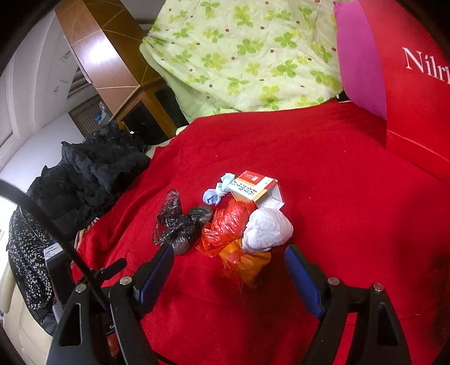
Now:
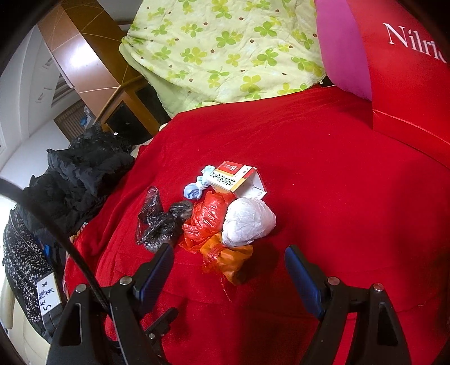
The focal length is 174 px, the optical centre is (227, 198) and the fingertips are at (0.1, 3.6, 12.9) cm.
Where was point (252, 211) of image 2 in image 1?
[272, 221]
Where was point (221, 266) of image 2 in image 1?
[241, 271]
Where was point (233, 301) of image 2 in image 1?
[248, 304]
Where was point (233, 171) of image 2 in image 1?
[254, 181]
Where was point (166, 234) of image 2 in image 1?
[184, 237]
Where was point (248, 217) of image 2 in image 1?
[269, 226]
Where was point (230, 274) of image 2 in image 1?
[248, 278]
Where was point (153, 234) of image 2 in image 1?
[170, 235]
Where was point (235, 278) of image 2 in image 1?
[253, 282]
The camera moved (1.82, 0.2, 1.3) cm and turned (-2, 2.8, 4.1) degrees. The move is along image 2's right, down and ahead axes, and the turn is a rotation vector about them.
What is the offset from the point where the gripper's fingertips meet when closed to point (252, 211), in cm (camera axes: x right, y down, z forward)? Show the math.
Same point in image 1: (272, 221)
Lens distortion: too large to triangulate
Depth ≈ 19.0 cm
Right of the camera = (x - centre x) · depth / focal length = (252 - 227) · 19.0 / 174 = 2.7 cm
Down from the camera = (y - centre y) · depth / focal length = (211 - 198) · 19.0 / 174 = 1.4 cm
Offset = (right, down, depth) - fingertips = (2.7, 1.4, 19.0) - (0.1, 3.6, 12.9) = (2.6, -2.2, 6.1) cm
Would closing now pinch that exact spot? no
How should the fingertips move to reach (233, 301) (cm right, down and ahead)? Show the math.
Same point in image 1: (248, 304)
Lens distortion: too large to triangulate
Depth ≈ 17.1 cm
Right of the camera ≈ 0.7 cm
Down from the camera ≈ 11.8 cm
Offset = (right, down, depth) - fingertips = (0.7, 11.8, 17.1) - (0.1, 3.6, 12.9) = (0.6, 8.2, 4.2) cm
Would closing now pinch that exact spot? no
